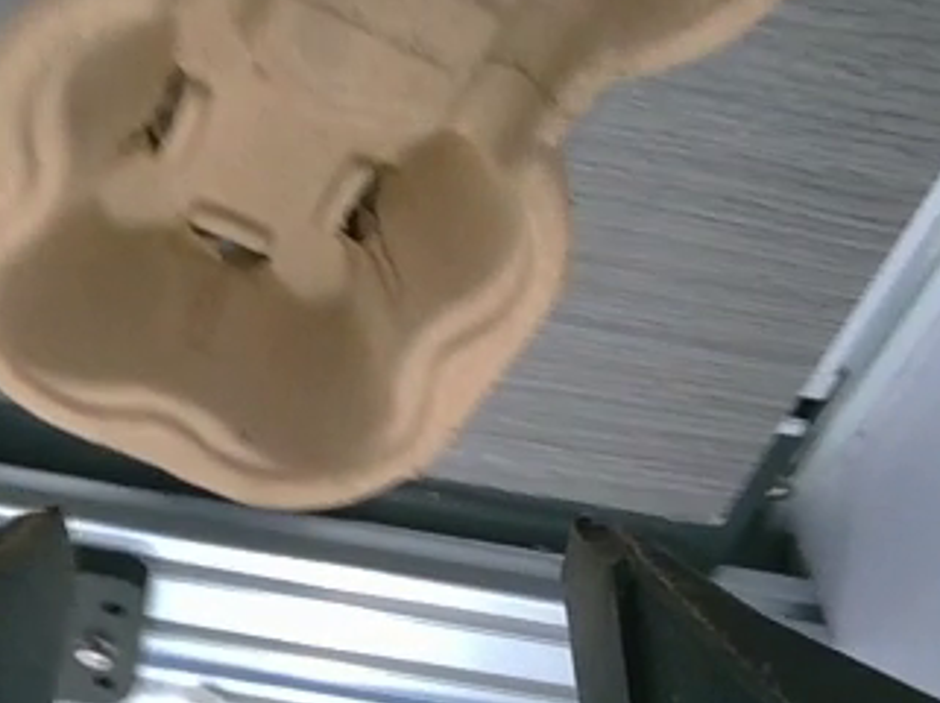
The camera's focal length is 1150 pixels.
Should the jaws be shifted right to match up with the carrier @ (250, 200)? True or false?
false
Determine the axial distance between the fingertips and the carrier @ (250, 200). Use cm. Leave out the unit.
11
